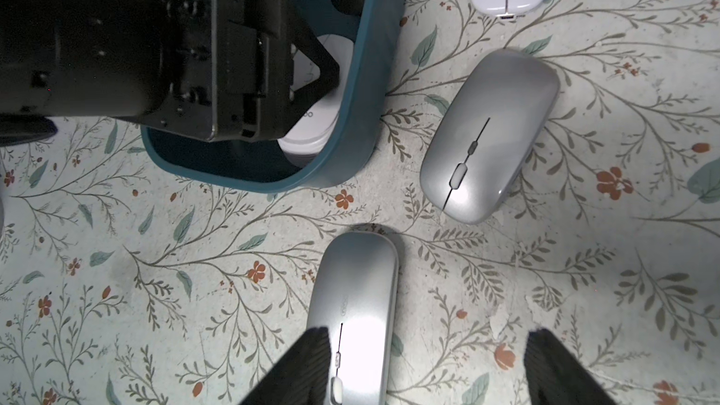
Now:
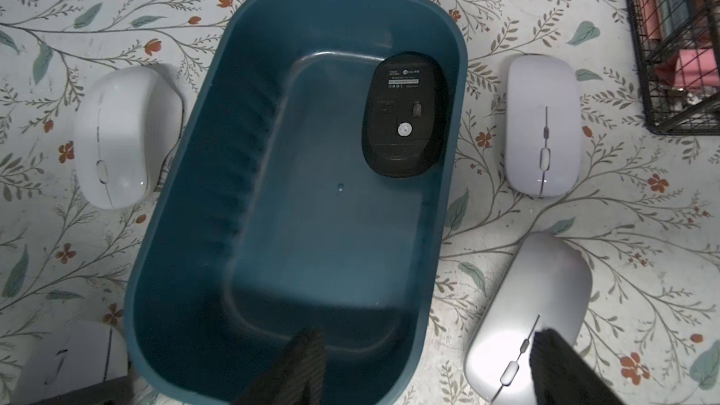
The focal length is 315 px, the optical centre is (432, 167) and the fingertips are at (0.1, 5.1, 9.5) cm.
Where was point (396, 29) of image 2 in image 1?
out of view
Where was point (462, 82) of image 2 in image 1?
out of view
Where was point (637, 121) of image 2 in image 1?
out of view
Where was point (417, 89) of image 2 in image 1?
out of view
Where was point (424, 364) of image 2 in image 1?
[389, 186]
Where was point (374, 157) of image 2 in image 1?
out of view
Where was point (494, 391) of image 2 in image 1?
[444, 197]
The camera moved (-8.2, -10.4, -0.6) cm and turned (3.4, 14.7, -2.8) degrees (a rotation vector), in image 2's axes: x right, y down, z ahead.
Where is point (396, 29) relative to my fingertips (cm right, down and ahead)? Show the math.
Match in image 1: out of view, so can't triangulate
Depth ≈ 23.8 cm
Right of the camera ≈ -2.7 cm
Down from the camera ≈ -9.8 cm
From the fingertips = (right, down, depth) − fingertips = (-2.7, -9.8, 23.8) − (0.1, 5.1, 9.5) = (-2.8, -14.9, 14.3) cm
Between the fingers? no
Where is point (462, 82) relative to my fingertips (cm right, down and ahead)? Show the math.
Match in image 1: out of view, so can't triangulate
Depth ≈ 19.8 cm
Right of the camera ≈ 1.9 cm
Down from the camera ≈ -5.0 cm
From the fingertips = (right, down, depth) − fingertips = (1.9, -5.0, 19.8) − (0.1, 5.1, 9.5) = (1.8, -10.1, 10.3) cm
Between the fingers? no
